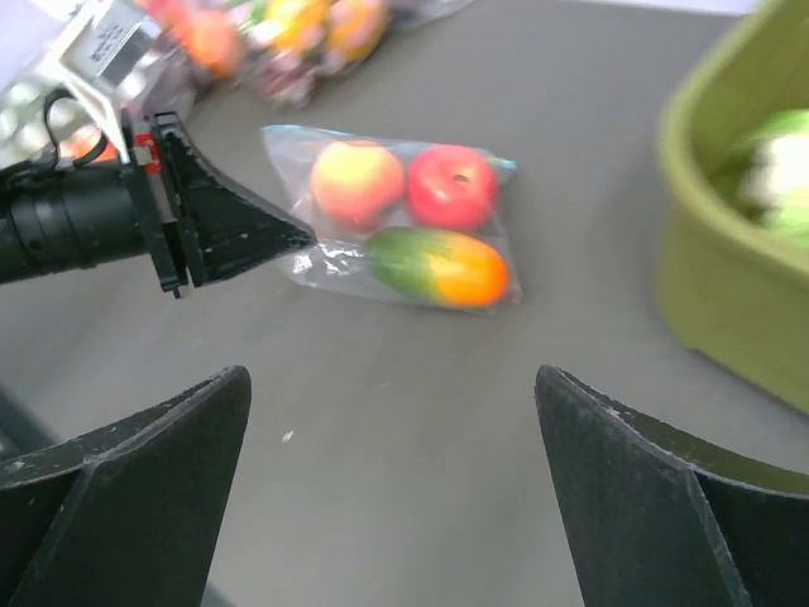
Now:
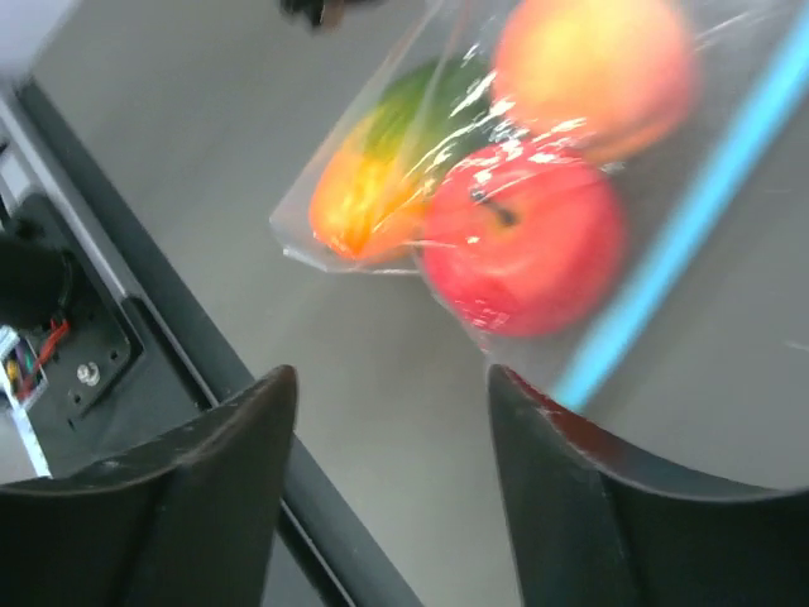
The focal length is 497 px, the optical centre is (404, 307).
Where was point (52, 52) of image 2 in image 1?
out of view
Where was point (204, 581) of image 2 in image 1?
on the gripper
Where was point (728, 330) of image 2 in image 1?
[359, 385]
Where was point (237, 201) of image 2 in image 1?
[91, 370]
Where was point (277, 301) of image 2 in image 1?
hidden
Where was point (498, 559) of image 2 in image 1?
[258, 543]
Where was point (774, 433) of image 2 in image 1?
[381, 429]
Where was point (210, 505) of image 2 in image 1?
on the gripper
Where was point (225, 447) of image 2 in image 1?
on the gripper
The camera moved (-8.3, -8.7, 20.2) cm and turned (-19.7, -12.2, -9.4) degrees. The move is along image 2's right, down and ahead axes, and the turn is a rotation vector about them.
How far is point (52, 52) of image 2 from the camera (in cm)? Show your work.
Match in image 1: out of view, so can't triangulate
Depth ≈ 45.1 cm
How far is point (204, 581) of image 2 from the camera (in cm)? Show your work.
Match in image 1: it moves with the camera, so can't triangulate
Depth ≈ 7.9 cm
